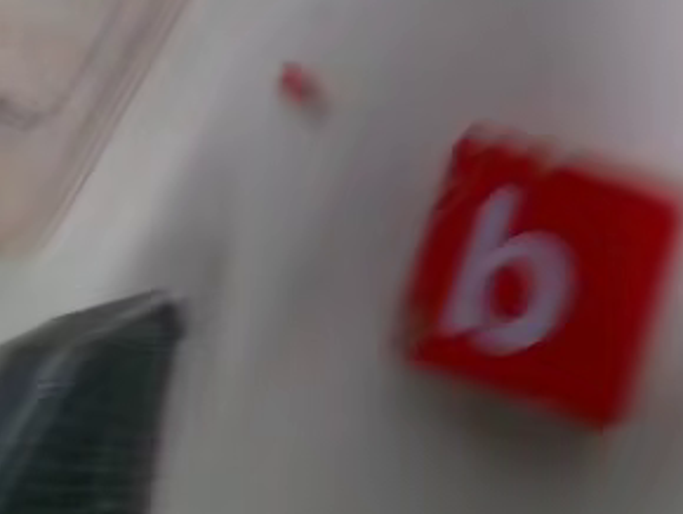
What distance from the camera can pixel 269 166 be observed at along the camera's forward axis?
0.459ft

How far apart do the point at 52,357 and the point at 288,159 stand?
6.8cm

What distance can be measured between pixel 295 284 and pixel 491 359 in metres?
0.036

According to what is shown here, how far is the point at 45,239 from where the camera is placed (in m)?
0.145

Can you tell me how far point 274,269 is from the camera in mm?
136

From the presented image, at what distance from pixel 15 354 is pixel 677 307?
8.1cm

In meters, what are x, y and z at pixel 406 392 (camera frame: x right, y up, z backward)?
(0.009, -0.018, -0.126)

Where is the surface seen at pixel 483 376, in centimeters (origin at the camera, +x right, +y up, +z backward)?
(1.7, -1.4, -11.1)

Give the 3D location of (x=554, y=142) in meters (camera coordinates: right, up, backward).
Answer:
(0.030, 0.016, -0.129)

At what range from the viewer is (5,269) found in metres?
0.145

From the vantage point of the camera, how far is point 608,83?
0.426 feet

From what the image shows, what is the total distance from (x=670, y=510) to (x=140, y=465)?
0.213ft

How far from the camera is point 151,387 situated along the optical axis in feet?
0.310

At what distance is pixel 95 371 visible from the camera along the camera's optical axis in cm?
8.0

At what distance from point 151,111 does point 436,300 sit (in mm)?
58

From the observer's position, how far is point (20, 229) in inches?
5.74

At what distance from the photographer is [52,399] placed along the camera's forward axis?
7.3cm
